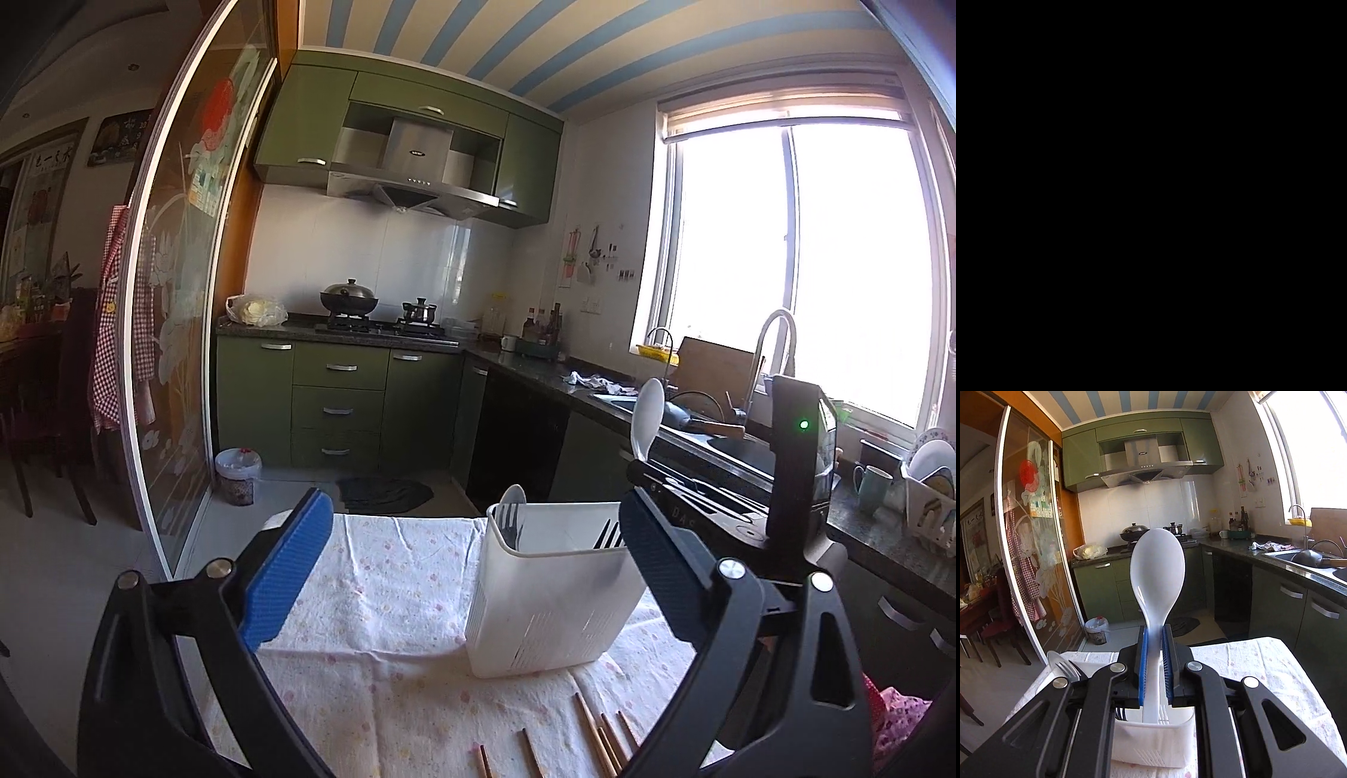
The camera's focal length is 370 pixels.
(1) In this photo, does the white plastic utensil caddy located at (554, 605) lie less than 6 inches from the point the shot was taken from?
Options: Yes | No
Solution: No
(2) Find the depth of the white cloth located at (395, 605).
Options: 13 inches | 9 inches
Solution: 13 inches
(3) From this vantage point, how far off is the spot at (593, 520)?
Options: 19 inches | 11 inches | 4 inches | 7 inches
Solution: 11 inches
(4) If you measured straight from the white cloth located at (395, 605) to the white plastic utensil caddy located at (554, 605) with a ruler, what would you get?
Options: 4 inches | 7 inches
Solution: 7 inches
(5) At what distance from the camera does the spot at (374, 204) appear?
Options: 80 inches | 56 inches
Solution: 80 inches
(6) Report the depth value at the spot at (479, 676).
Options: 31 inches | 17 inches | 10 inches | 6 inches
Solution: 10 inches
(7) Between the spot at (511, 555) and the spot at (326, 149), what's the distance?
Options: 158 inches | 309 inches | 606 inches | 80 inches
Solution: 80 inches
